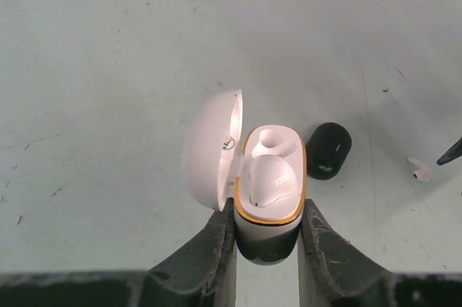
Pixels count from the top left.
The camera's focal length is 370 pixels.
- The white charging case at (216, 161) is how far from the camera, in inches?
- It's about 4.0in away.
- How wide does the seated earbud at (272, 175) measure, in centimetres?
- My estimate is 1.4cm.
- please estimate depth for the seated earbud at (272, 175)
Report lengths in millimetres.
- It's 110mm away.
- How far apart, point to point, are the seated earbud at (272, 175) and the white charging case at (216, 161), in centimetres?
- approx 1.8cm
